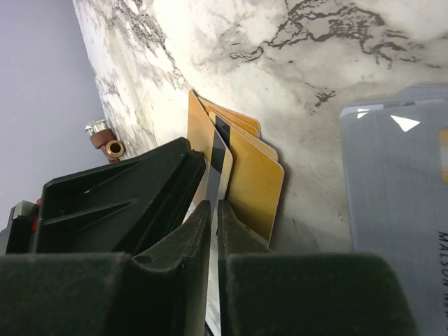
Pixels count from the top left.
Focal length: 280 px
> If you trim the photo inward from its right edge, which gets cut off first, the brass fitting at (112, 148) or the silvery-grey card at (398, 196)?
the silvery-grey card
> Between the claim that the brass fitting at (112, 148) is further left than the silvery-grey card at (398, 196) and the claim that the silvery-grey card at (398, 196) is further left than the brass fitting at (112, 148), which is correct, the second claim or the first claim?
the first claim
